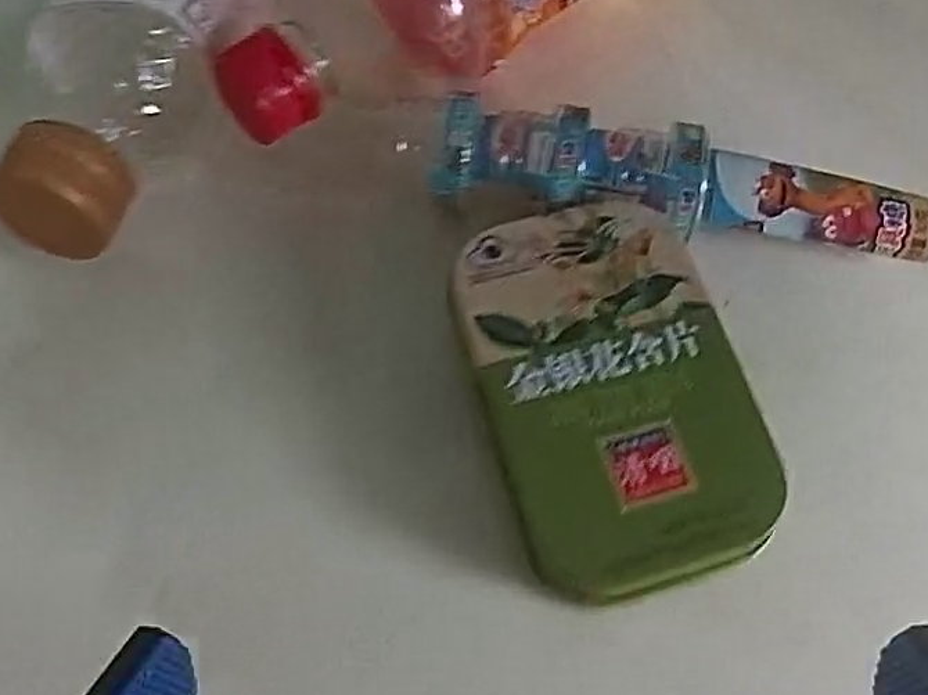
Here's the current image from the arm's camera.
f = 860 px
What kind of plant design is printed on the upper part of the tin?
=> The upper part of the tin is printed with leaves and flowers.
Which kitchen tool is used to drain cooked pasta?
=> A colander is used to drain cooked pasta.
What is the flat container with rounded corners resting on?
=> It is resting on a plain, pale surface.
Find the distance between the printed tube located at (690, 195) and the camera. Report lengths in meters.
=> Around 0.224m.
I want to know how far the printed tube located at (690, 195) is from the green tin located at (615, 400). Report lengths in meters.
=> Around 0.066m.
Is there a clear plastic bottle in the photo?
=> Yes, there is a clear plastic bottle near the top left.
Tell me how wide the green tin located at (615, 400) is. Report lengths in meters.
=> Around 0.062m.
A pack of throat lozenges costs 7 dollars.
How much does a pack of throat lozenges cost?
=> A pack of throat lozenges costs 7 dollars.
